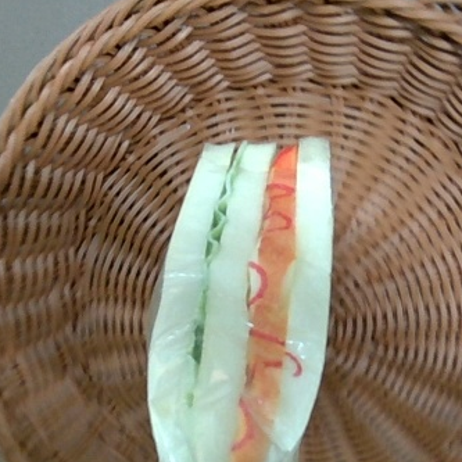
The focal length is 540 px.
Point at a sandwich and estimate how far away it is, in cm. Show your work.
Pixel: (243, 337)
Opposite edges: (147, 375), (317, 389)
Apparent size = √((317 − 147)² + (389 − 375)²) = 171 px
True size ≈ 4.8 cm
Depth = focal length × true size / apparent size = 540 × 4.8 / 171 = 15.2 cm
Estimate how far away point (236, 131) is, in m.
0.24
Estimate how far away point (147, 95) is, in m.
0.23
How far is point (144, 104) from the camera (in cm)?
23.3
